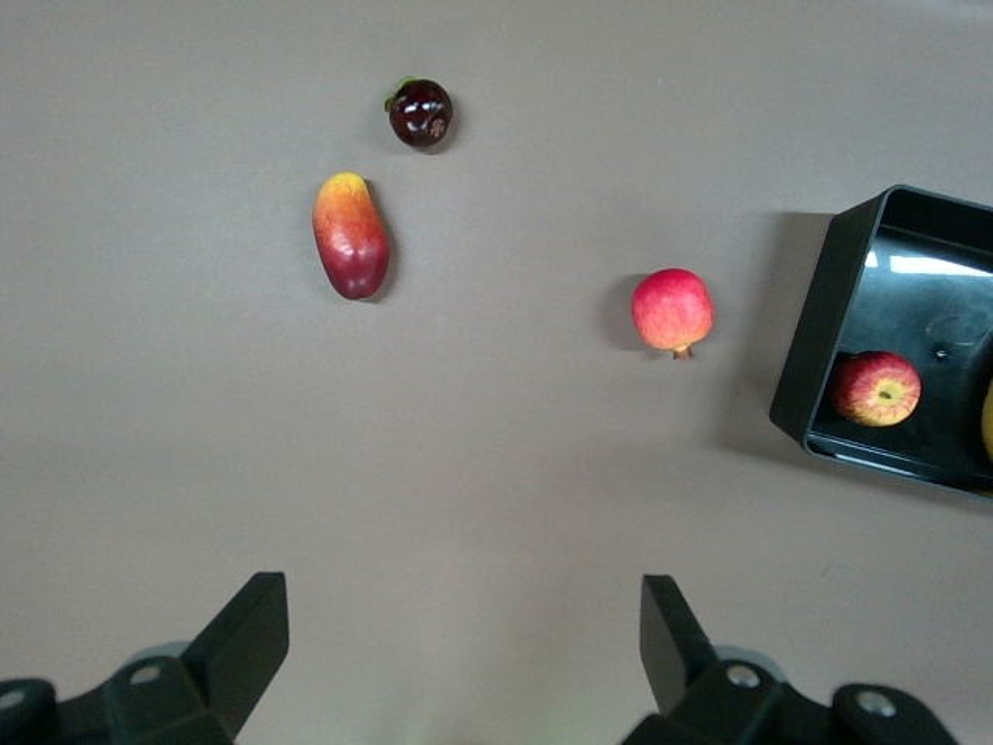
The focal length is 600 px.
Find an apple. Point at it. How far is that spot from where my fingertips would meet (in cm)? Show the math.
Where the fingertips would meet: at (463, 606), depth ~ 16.4 cm
Apple: at (874, 387), depth ~ 56.0 cm
Forward = object depth - fingertip depth = 56.0 - 16.4 = 39.6 cm
Right of the fingertips ~ 36.0 cm
Down from the fingertips ~ -5.5 cm
Total distance = sqrt(forward**2 + right**2 + down**2) = sqrt(39.6**2 + 36.0**2 + (-5.5)**2) = 53.8 cm
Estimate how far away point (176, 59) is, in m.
0.603
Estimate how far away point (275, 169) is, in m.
0.615
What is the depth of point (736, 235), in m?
0.609
